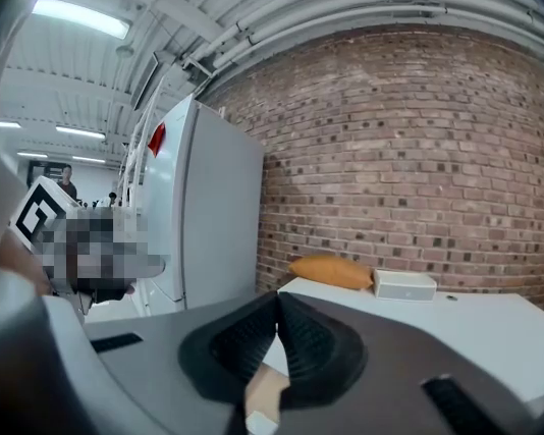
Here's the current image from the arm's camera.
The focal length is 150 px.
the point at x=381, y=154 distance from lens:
0.63 metres
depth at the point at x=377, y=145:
0.64 metres
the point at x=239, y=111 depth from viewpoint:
1.21 metres
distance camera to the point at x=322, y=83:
0.80 metres
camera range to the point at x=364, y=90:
0.65 metres
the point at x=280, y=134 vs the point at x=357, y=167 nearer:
the point at x=357, y=167
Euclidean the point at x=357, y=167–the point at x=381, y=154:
0.14 metres
